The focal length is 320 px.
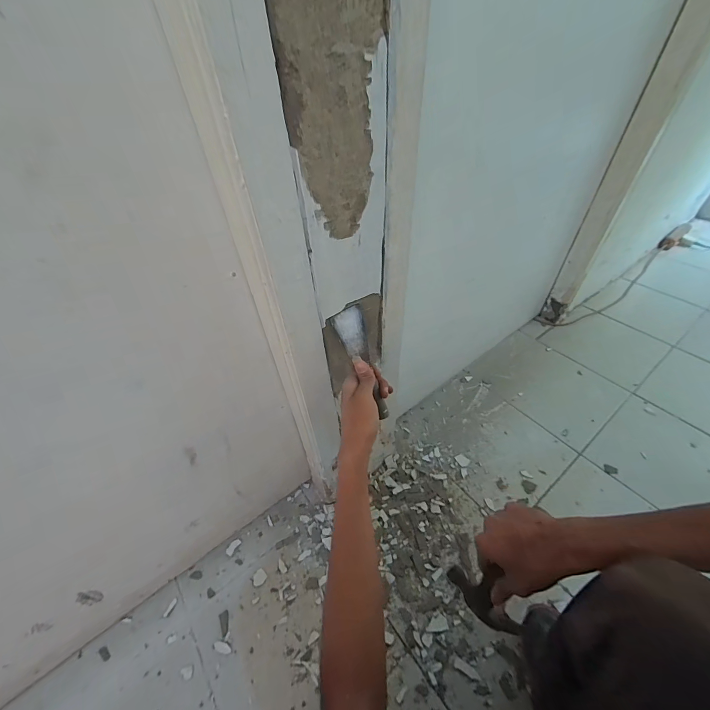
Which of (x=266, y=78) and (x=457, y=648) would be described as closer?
(x=266, y=78)

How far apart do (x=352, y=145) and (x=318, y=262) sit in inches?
4.51

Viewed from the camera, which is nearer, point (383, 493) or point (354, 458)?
point (354, 458)

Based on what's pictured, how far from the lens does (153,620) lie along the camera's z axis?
0.626m

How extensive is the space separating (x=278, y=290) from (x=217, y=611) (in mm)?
668

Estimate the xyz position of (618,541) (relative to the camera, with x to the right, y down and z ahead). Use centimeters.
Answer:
(27.2, 19.3, 33.5)

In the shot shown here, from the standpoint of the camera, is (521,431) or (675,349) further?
(675,349)

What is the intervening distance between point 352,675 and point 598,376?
1051mm

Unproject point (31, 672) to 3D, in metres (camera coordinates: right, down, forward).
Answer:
(-0.550, 0.539, 0.552)

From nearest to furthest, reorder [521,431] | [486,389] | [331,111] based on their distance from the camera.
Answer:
[331,111] < [521,431] < [486,389]

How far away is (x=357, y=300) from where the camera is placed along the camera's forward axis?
0.427 m

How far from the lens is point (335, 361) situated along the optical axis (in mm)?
471

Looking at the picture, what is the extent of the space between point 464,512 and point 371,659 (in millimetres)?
476

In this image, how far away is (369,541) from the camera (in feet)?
1.246

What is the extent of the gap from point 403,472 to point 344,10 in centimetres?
79.2

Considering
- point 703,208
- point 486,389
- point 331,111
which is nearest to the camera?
point 331,111

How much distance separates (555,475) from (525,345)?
458mm

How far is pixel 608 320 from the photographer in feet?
3.935

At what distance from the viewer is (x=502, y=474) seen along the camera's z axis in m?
0.800

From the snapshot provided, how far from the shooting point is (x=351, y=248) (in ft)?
1.224

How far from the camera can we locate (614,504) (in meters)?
0.745

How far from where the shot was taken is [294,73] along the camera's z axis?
0.804 feet

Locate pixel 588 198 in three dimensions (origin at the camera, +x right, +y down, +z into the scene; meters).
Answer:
(0.650, -0.437, 0.904)
